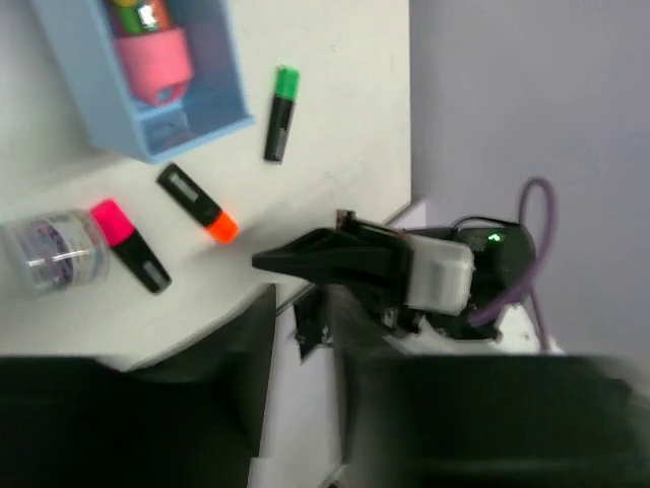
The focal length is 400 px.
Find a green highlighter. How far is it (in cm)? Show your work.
Position in the image: (287, 78)
Opposite edges: (274, 162), (289, 67)
Size in pixels = √((289 − 274)² + (162 − 67)²) = 96 px
True size ≈ 10.4 cm
Depth = focal length × true size ÷ size in pixels = 400 × 10.4 ÷ 96 = 43.3 cm
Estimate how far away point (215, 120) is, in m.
0.243
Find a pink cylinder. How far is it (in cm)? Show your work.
Position in the image: (156, 63)
Opposite edges: (149, 33), (165, 104)
Size in pixels = √((165 − 149)² + (104 − 33)²) = 73 px
True size ≈ 4.2 cm
Depth = focal length × true size ÷ size in pixels = 400 × 4.2 ÷ 73 = 23.0 cm
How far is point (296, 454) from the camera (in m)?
0.707
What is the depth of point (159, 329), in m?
0.420
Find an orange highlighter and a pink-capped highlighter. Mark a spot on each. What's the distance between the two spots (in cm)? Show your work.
Orange highlighter: at (177, 183), depth ≈ 37.6 cm
Pink-capped highlighter: at (120, 233), depth ≈ 34.3 cm
Offset across the image ≈ 6.1 cm
Depth offset = 37.6 − 34.3 = 3.3 cm
Distance = √(offset across the image² + depth offset²) = √(6.1² + 3.3²) = 6.9 cm
